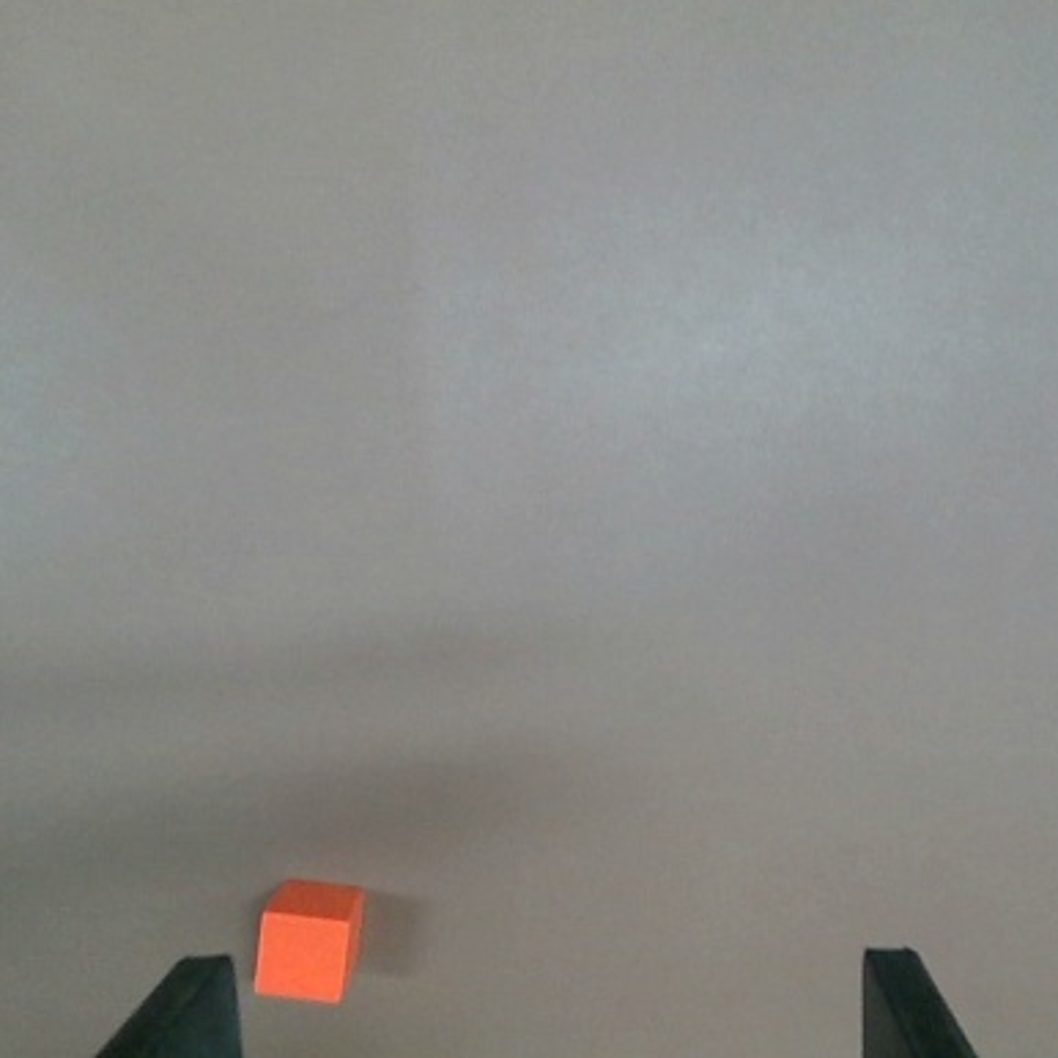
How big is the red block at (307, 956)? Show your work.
Real size ≈ 6.5 cm
Endpoints: (303, 1000), (316, 883)
Size in the image = √((316 − 303)² + (1000 − 883)²) = 118 px
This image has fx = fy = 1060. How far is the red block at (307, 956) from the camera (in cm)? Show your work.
Depth = focal length × real size / size in the image = 1060 × 6.5 / 118 = 58.4 cm
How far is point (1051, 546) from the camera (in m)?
0.638
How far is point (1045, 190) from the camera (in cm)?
61.3
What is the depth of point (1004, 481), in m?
0.632
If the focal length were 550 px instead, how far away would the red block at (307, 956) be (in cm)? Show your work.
Depth = focal length × real size / size in the image = 550 × 6.5 / 118 = 30.3 cm
